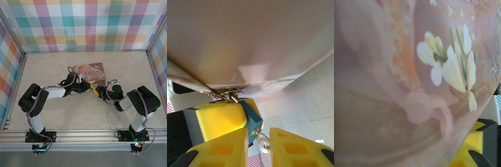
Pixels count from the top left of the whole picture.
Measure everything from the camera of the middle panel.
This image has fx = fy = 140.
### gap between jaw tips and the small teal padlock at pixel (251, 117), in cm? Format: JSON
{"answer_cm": 1.5}

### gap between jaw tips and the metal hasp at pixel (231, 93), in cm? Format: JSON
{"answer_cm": 4.3}

